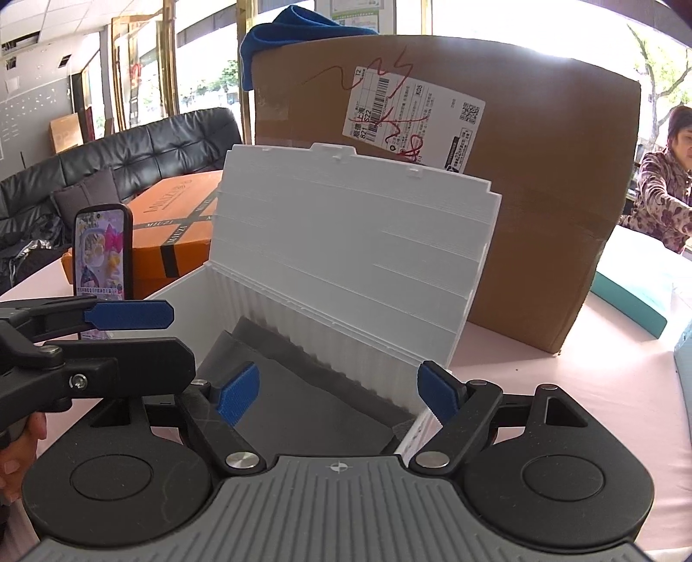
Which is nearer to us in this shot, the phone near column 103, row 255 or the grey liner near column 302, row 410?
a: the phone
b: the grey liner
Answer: b: the grey liner
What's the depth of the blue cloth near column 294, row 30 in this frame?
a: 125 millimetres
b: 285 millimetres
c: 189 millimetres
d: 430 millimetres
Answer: b: 285 millimetres
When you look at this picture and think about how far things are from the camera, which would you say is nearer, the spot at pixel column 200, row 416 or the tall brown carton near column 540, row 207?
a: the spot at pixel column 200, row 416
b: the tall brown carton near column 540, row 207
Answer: a: the spot at pixel column 200, row 416
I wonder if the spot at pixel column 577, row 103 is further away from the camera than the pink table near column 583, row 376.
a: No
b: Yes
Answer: a: No
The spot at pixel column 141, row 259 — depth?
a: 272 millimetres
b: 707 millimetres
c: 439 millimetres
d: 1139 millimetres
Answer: a: 272 millimetres
